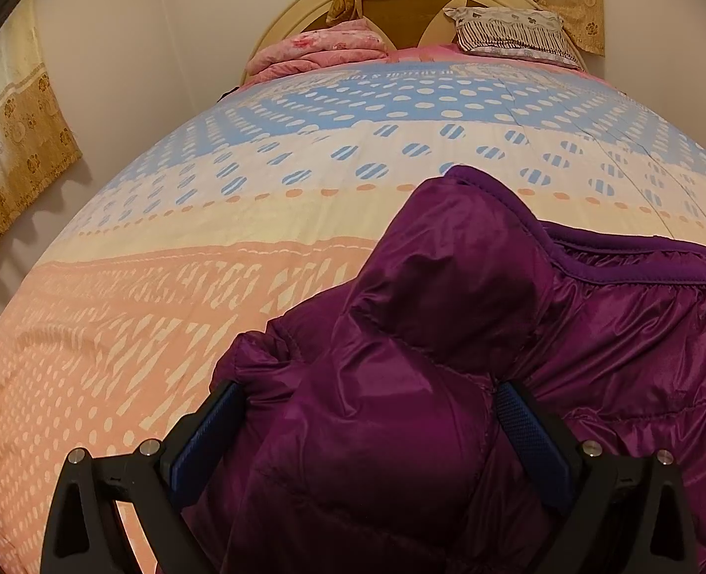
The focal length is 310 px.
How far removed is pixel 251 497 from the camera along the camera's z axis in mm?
69

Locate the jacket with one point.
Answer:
[638,338]

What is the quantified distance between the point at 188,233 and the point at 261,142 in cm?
19.4

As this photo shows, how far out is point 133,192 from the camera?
401 millimetres

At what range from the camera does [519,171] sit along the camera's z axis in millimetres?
224

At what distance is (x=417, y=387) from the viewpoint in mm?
80

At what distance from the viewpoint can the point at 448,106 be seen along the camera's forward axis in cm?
36.3

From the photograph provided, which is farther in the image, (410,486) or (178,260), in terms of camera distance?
(178,260)

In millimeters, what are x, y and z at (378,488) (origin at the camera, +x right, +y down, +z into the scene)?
(6, 52, 67)

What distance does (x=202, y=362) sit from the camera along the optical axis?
151 mm

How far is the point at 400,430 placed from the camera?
73 mm

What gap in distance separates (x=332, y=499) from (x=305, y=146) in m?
0.340

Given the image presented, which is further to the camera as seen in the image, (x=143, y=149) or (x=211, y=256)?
(x=143, y=149)

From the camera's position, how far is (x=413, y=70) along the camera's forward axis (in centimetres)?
62.5

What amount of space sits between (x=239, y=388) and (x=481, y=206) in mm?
101

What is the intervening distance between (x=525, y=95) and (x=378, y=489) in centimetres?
60.6

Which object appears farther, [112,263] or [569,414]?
[112,263]

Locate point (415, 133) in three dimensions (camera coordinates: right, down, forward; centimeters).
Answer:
(6.6, -16.9, 30.0)
